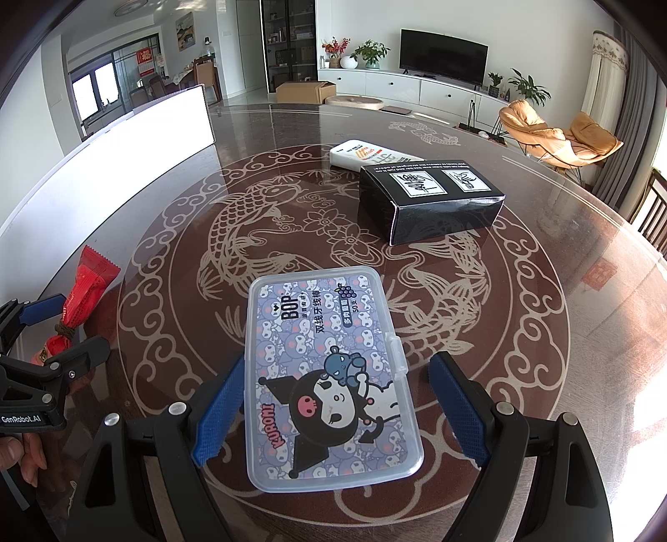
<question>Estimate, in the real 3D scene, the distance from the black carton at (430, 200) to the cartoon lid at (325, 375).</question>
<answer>They're about 4.8 inches apart.</answer>
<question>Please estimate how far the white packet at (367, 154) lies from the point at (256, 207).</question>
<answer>Somewhere around 4.7 inches.</answer>
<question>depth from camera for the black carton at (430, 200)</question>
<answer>The camera is 5.8 inches from the black carton at (430, 200).</answer>
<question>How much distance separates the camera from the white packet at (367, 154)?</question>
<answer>I'd estimate 8.9 inches.</answer>
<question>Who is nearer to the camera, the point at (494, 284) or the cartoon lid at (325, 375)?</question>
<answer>The cartoon lid at (325, 375) is the nearer one.</answer>
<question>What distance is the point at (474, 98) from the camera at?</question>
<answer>Approximately 65.5 inches.</answer>
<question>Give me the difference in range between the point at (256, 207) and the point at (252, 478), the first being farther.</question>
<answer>About 5.3 inches further away.</answer>
